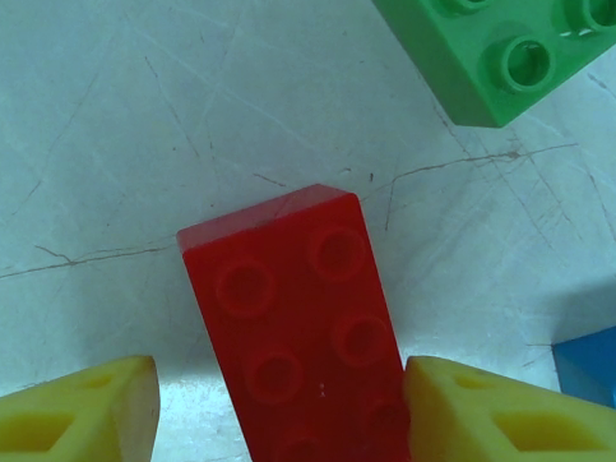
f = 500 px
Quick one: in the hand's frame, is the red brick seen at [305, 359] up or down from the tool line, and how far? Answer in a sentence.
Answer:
Aligning the fingers with the red brick seen at [305, 359], as seen in the wrist camera, takes a vertical move of 0.010 metres up.
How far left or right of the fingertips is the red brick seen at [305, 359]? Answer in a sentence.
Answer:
The side offset from the fingertips to the red brick seen at [305, 359] works out to 0.004 metres right.
